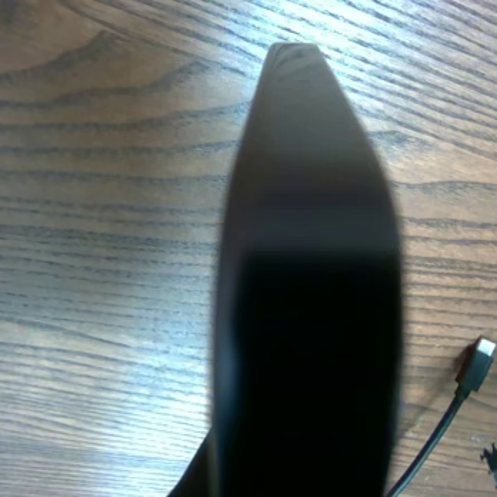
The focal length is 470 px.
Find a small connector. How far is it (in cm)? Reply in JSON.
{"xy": [474, 366], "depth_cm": 24.0}
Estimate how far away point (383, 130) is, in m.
0.184
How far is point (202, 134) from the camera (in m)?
0.174
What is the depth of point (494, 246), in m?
0.218
